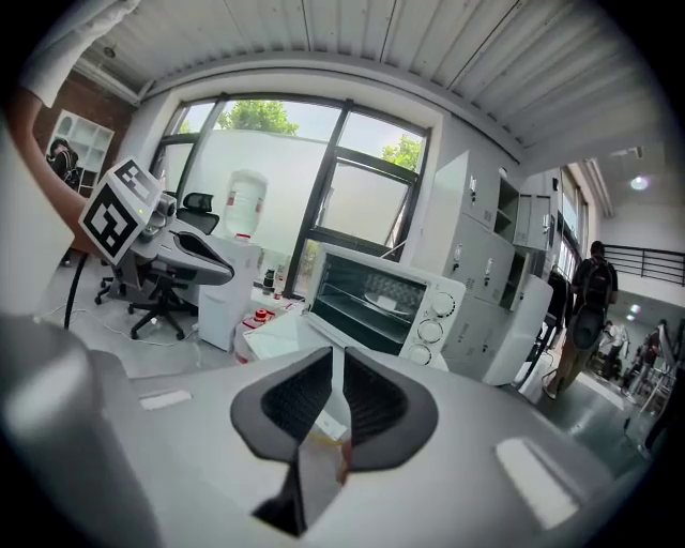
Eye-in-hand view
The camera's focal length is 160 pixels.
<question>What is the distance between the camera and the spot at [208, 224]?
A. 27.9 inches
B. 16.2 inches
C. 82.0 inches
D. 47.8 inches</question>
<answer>D</answer>
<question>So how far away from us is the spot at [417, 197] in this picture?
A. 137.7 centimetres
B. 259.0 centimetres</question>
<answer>A</answer>
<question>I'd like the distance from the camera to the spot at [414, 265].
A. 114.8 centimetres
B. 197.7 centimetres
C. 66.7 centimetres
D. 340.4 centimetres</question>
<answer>A</answer>
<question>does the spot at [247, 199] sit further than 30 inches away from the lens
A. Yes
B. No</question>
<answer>A</answer>
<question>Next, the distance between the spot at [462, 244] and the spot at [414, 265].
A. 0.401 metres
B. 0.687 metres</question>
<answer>A</answer>
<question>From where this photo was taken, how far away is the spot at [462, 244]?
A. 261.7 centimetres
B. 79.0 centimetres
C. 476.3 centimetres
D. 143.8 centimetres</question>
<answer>B</answer>
